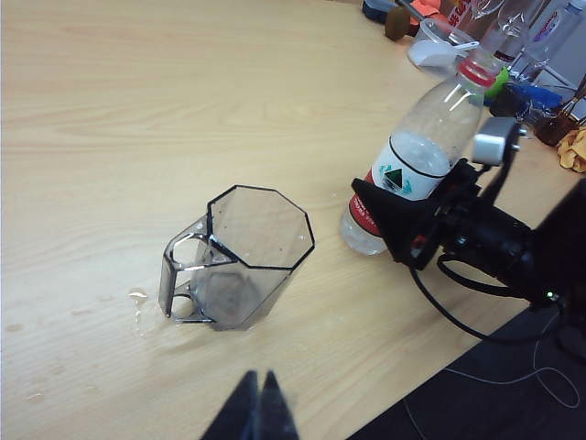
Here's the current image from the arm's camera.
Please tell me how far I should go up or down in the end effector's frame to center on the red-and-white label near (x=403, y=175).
Go 2.7 inches down.
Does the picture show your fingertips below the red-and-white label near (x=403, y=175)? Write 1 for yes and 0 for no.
1.
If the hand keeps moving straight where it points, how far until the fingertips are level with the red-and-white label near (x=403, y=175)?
11.5 inches or so.
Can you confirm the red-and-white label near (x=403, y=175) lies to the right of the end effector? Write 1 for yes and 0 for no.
1
